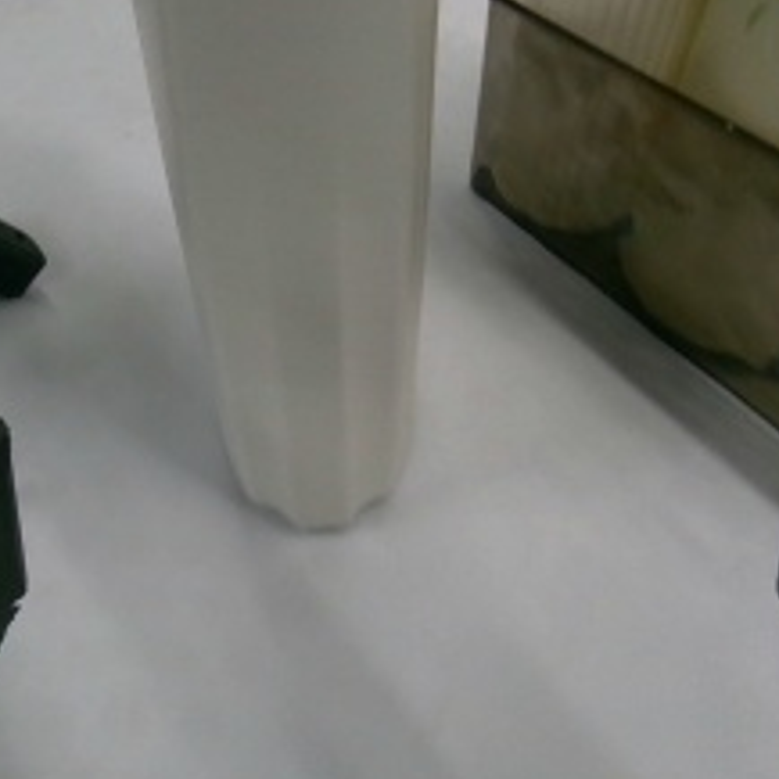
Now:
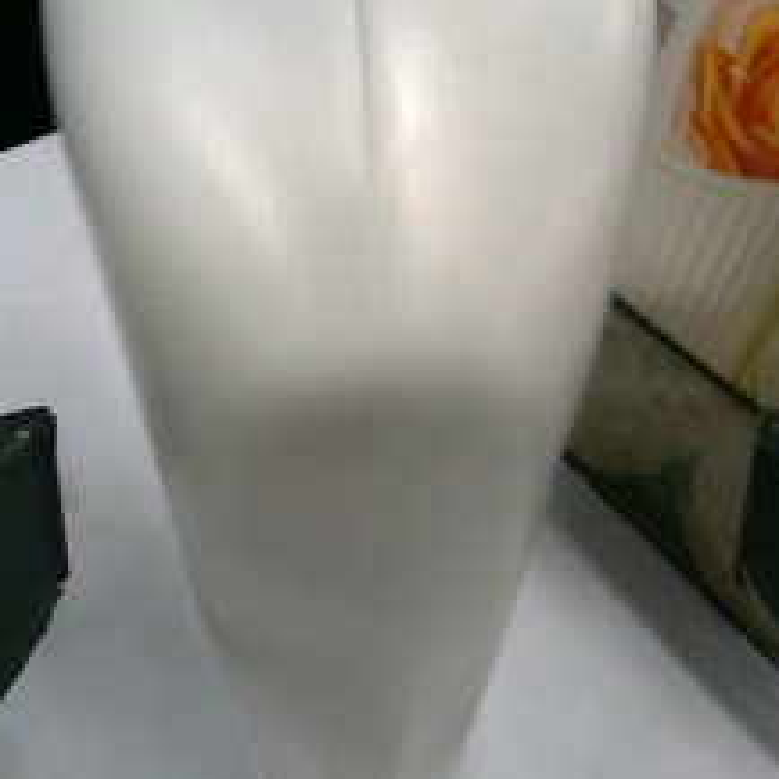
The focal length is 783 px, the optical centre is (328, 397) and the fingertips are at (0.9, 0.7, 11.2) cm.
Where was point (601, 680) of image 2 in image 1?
[545, 387]
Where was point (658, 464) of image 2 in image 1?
[608, 217]
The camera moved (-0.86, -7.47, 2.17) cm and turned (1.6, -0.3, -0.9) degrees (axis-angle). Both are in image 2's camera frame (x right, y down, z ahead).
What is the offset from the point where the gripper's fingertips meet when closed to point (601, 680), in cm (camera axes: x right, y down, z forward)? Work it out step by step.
In image 1: (545, 387)
Lens distortion: small
With the camera's turn undone = (545, 387) rotated by (-1.6, 0.3, 0.9) degrees = (549, 412)
Parallax in y = 412 - 680 = -268 px
Pixels from centre = 412 - 397 = 15 px
Depth = (focal length * move down - pixels from centre * move ahead) / parallax = (783 * (-7.47) - 15 * 2.17) / (-268) = (-5849.01 - 32.55) / (-268) = -5881.56 / (-268) = 21.9 cm
Right of the camera = (x - centre x) * depth / focal length = (601 - 328) * 21.9 / 783 = 7.6 cm
Down from the camera = (y - centre y) * depth / focal length = (680 - 397) * 21.9 / 783 = 7.9 cm
From the fingertips = (right, down, depth) - fingertips = (7.6, 7.9, 21.9) - (0.9, 0.7, 11.2) = (6.7, 7.2, 10.7) cm
Would the fingertips close on that exact spot? no
